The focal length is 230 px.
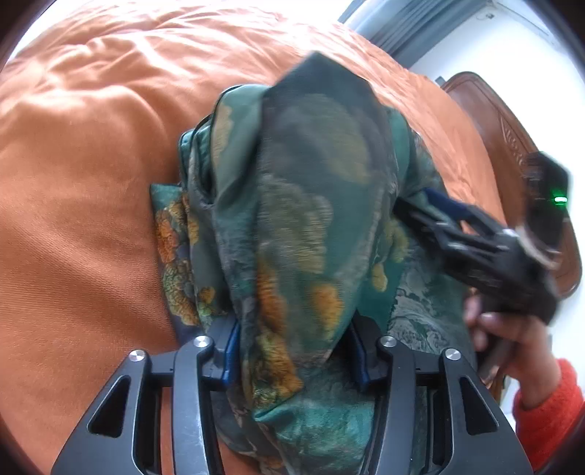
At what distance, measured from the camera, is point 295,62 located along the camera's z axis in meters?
0.273

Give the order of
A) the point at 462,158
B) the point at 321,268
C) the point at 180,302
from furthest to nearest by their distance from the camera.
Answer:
1. the point at 462,158
2. the point at 180,302
3. the point at 321,268

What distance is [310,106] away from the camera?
0.077 metres

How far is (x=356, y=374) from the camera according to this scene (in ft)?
0.240

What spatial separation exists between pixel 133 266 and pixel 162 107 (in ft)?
0.403

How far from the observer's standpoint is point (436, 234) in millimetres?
128

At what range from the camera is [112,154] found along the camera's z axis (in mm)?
101

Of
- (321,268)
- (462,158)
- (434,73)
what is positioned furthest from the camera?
(434,73)

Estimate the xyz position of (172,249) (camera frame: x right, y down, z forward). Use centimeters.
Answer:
(-6.4, 0.4, 11.1)

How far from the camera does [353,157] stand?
7.9cm

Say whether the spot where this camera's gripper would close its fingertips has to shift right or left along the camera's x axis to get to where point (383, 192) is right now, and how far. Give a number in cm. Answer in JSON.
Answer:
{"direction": "right", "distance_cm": 3.7}

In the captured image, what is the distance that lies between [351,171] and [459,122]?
1355 mm

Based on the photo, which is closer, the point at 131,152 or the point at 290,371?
the point at 290,371

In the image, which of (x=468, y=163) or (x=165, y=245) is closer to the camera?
(x=165, y=245)

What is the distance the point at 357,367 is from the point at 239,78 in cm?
26.2

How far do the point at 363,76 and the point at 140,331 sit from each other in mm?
567

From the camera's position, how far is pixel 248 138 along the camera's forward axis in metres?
0.087

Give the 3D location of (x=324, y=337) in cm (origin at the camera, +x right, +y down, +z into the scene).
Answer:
(1.3, 3.5, 7.8)

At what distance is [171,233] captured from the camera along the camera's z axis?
112 mm

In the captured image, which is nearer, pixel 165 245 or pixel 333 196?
pixel 333 196

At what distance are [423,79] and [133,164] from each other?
174.9 centimetres

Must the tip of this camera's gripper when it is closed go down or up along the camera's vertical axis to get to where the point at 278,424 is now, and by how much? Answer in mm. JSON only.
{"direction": "down", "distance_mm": 38}

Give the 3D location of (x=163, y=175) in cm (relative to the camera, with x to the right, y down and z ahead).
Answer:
(-8.0, -4.3, 12.3)

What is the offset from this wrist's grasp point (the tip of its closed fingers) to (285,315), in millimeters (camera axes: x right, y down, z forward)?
(-2, -9, -52)

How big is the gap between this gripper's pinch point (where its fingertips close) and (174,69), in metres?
0.232

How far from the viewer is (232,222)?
3.55 inches

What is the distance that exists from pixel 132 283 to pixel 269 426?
0.094 m
